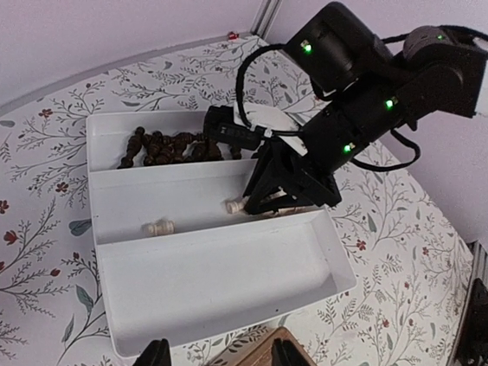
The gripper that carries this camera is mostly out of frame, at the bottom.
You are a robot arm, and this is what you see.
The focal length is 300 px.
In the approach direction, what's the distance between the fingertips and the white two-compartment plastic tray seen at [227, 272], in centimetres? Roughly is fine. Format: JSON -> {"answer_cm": 18}
